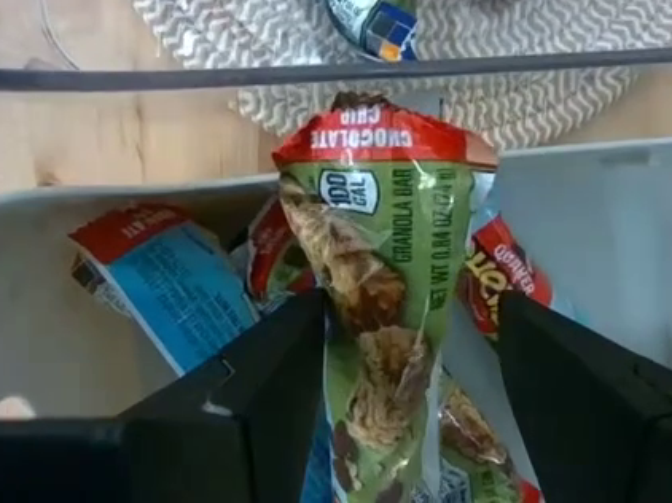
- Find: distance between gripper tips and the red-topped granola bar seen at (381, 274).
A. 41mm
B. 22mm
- B
